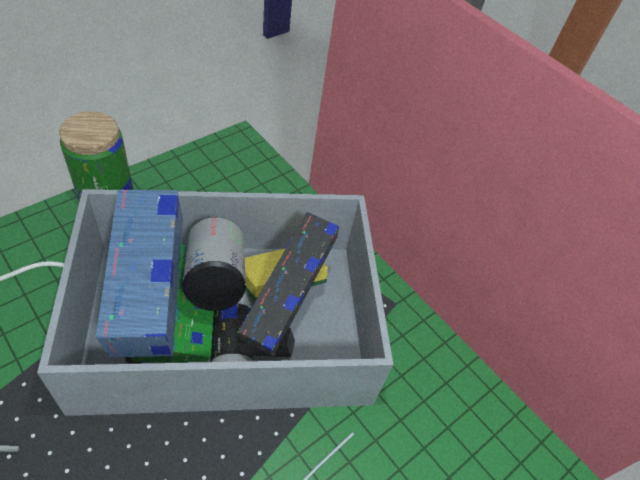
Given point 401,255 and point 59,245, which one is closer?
point 59,245

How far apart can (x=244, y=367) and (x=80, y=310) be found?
24.4 cm

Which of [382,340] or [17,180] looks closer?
[382,340]

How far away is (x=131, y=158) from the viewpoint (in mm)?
2227

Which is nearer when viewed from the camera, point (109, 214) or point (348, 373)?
point (348, 373)

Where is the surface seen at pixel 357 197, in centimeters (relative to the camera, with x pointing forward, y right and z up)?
(78.3, 5.3, 6.0)

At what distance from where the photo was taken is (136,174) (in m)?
0.92

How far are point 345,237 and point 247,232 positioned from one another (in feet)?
0.49

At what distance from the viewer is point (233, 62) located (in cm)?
270.3

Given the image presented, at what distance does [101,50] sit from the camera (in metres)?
2.64

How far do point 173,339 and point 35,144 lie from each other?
6.233 ft

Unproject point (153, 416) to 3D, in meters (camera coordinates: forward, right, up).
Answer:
(0.680, -0.204, -0.216)

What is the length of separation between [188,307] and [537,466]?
486 mm

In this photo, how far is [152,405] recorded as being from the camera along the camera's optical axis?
0.67 metres

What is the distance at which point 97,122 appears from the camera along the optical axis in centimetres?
77.9

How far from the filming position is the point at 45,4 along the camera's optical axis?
9.236 ft

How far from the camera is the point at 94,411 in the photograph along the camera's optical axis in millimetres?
665

